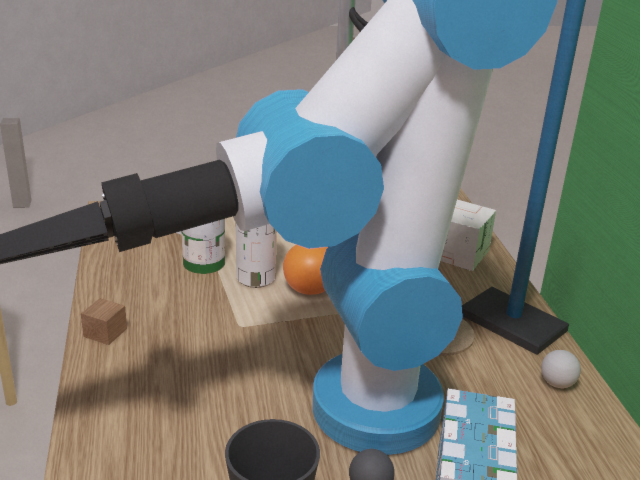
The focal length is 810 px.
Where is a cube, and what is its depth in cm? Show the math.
Pixel: (104, 321)
Opposite edges: (81, 314), (126, 328)
Apparent size = sqrt((126 - 81)^2 + (328 - 314)^2) = 47 px
Actual size ≈ 5.6 cm
Distance = focal length * actual size / apparent size = 810 * 5.6 / 47 = 96.5 cm
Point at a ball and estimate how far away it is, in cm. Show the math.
Pixel: (561, 368)
Opposite edges: (541, 369), (580, 369)
Apparent size = 580 - 541 = 39 px
Actual size ≈ 4.2 cm
Distance = focal length * actual size / apparent size = 810 * 4.2 / 39 = 87.2 cm
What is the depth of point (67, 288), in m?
2.54
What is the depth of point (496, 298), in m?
1.04
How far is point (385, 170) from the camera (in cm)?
70.8
